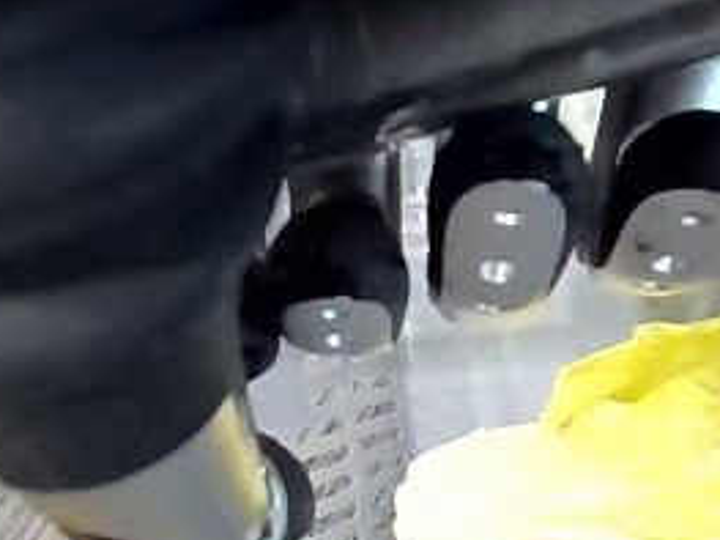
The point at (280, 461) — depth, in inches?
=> roughly 4.8in
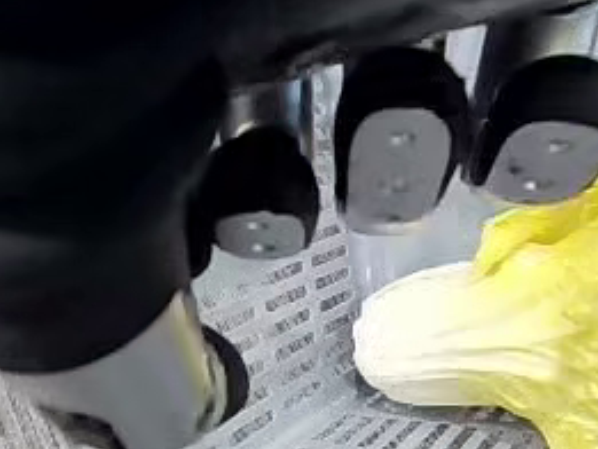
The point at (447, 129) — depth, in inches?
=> roughly 4.1in
